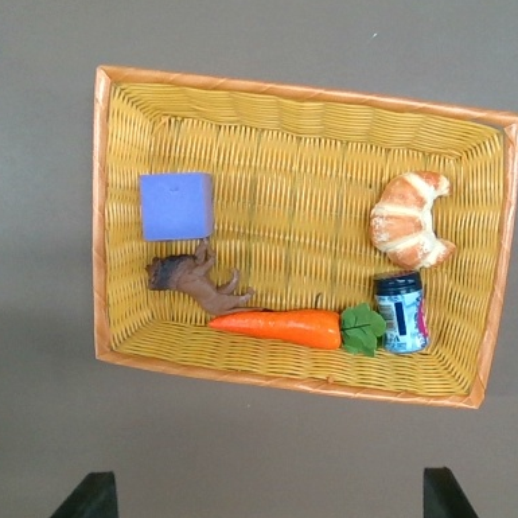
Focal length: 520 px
(1) need width of the tray
Solution: 28.4cm
(2) Could you estimate how far the tray is from the camera?
Solution: 50.5cm
(3) Report the longest visible dimension of the tray.
Solution: 39.8cm
